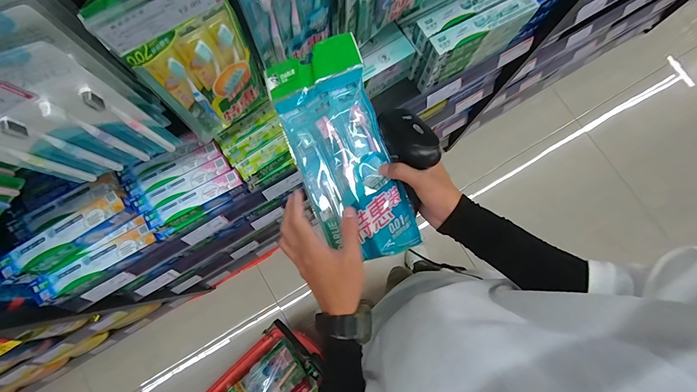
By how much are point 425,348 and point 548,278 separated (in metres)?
0.20

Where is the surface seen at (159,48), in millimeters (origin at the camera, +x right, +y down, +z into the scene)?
(-204, -159, 369)

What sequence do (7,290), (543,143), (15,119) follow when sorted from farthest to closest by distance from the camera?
(543,143) > (7,290) > (15,119)

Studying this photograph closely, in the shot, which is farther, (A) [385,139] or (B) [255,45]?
(B) [255,45]

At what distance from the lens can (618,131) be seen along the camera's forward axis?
5.190 ft

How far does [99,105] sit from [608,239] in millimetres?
1997

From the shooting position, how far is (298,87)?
0.45 meters

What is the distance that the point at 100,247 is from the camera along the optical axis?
2.120 feet

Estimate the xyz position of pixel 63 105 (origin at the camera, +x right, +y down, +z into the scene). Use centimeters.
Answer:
(-29.6, -9.4, 35.4)

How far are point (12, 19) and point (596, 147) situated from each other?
1.94m

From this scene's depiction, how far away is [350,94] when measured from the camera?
0.44 meters

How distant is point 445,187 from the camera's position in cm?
41.5

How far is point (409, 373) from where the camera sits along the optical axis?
12.34 inches

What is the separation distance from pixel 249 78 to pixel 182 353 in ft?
4.75

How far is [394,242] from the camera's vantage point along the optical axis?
43.4 centimetres

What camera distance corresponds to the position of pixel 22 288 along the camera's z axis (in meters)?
0.61

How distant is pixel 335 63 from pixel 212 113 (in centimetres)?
20.7

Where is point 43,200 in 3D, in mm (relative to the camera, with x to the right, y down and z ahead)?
(-582, 9, 652)

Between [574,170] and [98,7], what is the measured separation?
1880 mm

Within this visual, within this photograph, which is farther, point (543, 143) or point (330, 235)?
point (543, 143)

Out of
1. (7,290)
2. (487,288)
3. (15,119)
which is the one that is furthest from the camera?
(7,290)

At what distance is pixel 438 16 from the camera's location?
642 mm

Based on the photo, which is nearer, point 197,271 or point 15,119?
point 15,119
